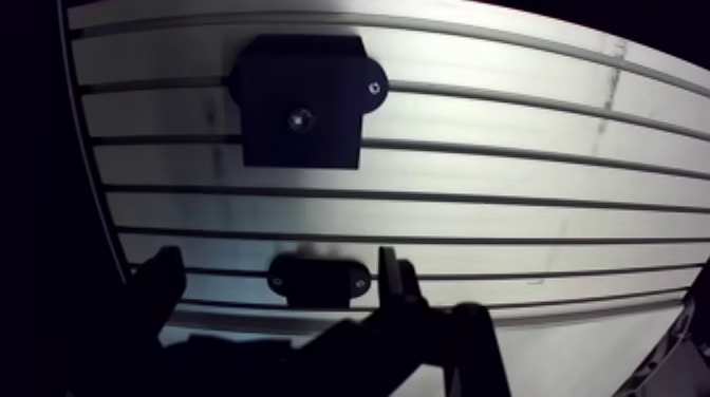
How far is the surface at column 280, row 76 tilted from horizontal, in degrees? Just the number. 1
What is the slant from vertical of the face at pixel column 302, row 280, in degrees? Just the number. 70
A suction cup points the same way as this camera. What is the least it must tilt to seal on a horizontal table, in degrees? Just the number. 33
